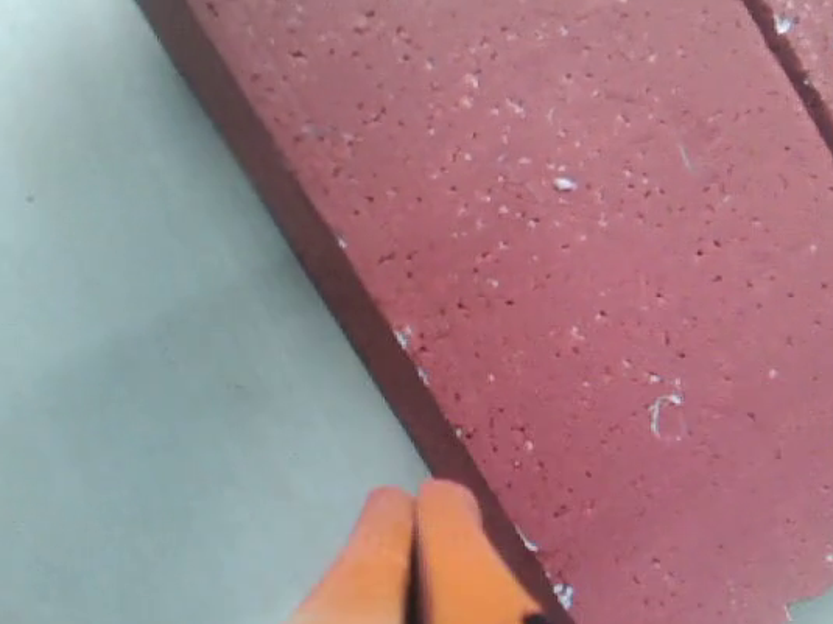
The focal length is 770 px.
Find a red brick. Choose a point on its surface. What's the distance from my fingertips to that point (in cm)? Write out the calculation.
Where the fingertips would meet: at (418, 543), depth ≈ 12.0 cm
Red brick: at (664, 344), depth ≈ 17.6 cm
Forward = object depth - fingertip depth = 17.6 - 12.0 = 5.6 cm
Right of the fingertips ≈ 5.6 cm
Down from the fingertips ≈ -3.1 cm
Total distance = √(forward² + right² + down²) = √(5.6² + 5.6² + (-3.1)²) = 8.5 cm
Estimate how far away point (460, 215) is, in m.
0.17
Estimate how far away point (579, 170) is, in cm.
17.4
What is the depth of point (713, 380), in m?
0.18
